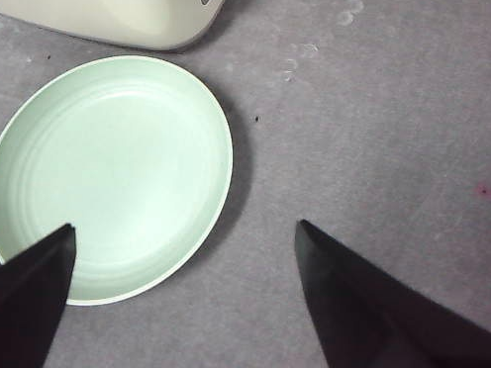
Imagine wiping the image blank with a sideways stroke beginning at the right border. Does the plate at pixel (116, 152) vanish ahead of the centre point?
no
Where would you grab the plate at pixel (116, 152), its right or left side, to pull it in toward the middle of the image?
right
